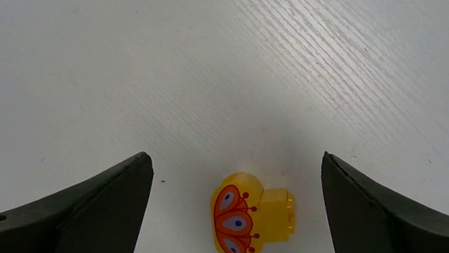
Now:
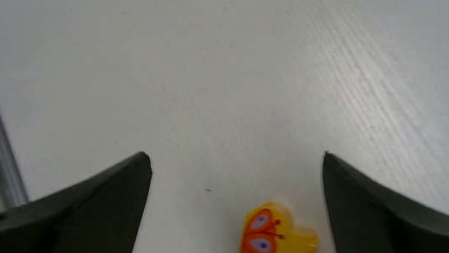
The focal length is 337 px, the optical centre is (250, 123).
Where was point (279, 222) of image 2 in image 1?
[248, 194]
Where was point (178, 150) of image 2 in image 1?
[115, 148]
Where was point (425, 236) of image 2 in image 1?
on the gripper
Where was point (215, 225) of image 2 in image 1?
[182, 215]
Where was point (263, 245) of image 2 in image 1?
[238, 223]
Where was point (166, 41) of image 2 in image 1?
[58, 26]
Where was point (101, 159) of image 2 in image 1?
[30, 183]
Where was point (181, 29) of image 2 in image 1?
[71, 7]
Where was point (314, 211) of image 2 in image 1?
[280, 169]
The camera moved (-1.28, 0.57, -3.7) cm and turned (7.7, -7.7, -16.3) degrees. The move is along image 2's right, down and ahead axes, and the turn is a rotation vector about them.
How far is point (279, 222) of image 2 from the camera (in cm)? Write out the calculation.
In image 1: (248, 194)
Lens distortion: small
Corrected for the turn = (248, 194) rotated by (-7.7, 7.7, 16.3) degrees = (266, 246)
Shift in y = 246 − 222 = 24 px
Pixels from centre = 246 − 123 = 123 px
Depth = (focal length × move down − pixels from centre × move ahead) / shift = (337 × 0.57 − 123 × (-3.7)) / 24 = (192.09 − (-455.1)) / 24 = 647.19 / 24 = 27.0 cm
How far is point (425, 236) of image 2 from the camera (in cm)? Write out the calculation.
In image 1: it moves with the camera, so can't triangulate
Depth ≈ 6.4 cm
